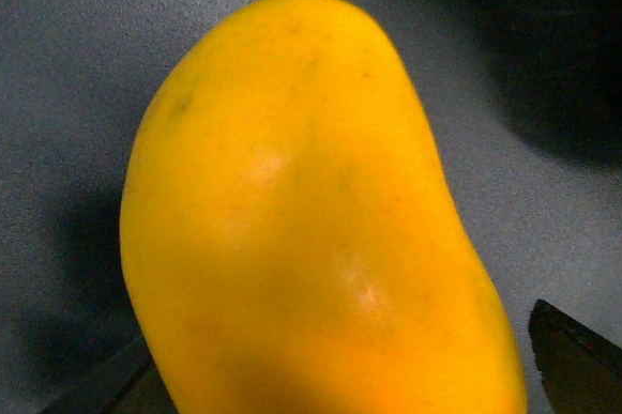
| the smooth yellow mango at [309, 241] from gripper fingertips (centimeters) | 4.6 |
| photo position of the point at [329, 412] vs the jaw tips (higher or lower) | lower |
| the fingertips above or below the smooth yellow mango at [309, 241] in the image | below |
